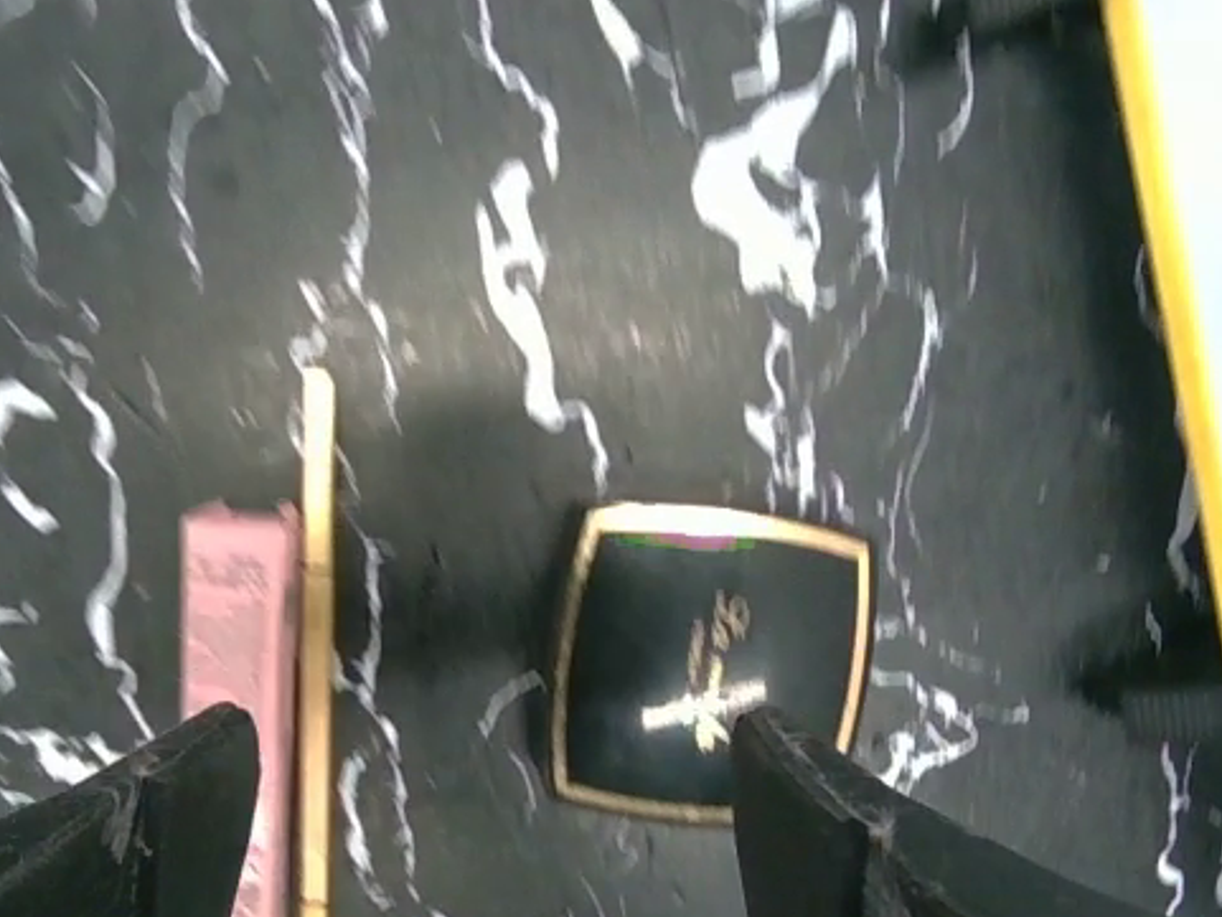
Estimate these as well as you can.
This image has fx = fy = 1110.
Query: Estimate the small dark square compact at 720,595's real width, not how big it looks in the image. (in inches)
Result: 2.6 inches or so.
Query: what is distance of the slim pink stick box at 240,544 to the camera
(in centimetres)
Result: About 21.7 centimetres.
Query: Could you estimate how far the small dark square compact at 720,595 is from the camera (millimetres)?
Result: Roughly 222 millimetres.
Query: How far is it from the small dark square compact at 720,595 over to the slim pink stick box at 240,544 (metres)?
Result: 0.096 metres
